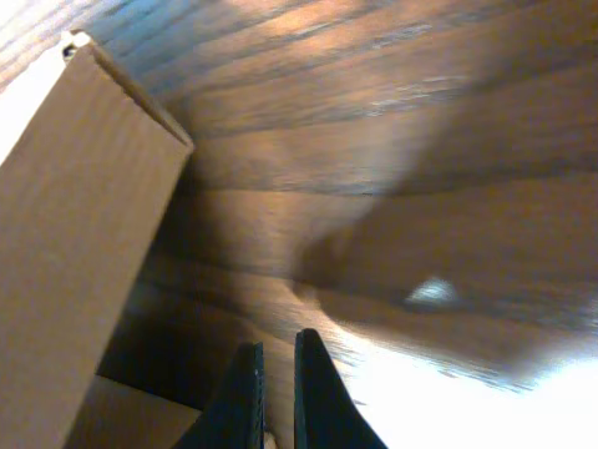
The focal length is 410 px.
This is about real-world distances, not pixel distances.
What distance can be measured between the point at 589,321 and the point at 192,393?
0.14 metres

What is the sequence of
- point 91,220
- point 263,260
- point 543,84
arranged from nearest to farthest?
point 543,84 → point 91,220 → point 263,260

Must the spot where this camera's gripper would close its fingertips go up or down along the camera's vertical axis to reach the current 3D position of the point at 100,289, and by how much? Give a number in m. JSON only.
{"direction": "up", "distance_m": 0.019}

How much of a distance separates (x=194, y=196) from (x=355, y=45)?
67 mm

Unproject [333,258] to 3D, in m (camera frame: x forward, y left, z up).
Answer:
(0.102, -0.008, -0.009)

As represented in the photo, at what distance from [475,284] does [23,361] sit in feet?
0.30

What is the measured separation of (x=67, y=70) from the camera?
3.33 inches

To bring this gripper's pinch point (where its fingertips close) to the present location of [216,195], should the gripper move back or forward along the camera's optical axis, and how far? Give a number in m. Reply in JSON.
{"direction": "forward", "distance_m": 0.025}

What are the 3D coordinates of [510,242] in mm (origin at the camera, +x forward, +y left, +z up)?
(78, -39, -3)

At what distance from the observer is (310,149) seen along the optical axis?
9.7 cm

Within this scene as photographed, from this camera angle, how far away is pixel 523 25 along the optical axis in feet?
0.22

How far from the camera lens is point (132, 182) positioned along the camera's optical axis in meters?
0.10

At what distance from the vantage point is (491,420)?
0.09 metres

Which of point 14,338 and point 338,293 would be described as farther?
point 338,293

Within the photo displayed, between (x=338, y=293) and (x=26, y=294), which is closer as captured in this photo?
(x=26, y=294)

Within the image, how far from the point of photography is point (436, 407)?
97 millimetres

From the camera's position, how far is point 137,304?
0.549 ft

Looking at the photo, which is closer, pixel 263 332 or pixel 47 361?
pixel 47 361

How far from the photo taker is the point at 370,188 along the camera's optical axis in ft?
0.30

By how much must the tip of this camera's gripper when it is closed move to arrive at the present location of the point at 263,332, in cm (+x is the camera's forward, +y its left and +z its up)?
(3.1, 0.4, 0.1)

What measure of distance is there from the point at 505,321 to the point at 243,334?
78mm

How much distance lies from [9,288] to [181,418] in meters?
0.10

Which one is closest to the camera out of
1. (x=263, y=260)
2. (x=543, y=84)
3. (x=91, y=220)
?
(x=543, y=84)

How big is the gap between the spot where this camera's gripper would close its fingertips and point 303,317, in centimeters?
2.3

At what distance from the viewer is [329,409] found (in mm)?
61

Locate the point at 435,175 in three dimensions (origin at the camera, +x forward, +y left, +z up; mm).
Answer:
(82, -27, 10)

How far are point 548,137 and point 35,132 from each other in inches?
3.78
